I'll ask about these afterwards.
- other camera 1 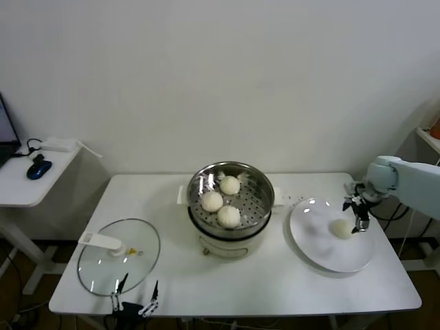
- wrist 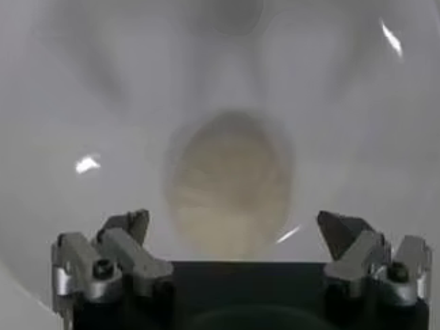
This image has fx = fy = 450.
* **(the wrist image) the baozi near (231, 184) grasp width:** 0.087 meters
